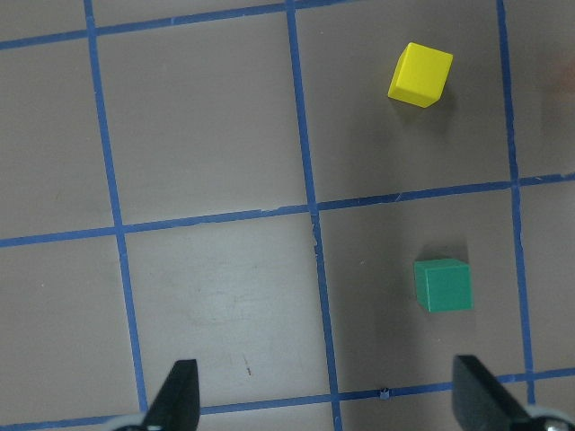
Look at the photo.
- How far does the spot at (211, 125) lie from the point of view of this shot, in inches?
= 19.8
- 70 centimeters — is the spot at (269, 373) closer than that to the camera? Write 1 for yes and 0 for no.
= 1
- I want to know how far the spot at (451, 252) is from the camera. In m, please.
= 0.505
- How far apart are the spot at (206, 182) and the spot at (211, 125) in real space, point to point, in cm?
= 7.0
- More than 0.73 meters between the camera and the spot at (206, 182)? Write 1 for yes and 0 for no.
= 0
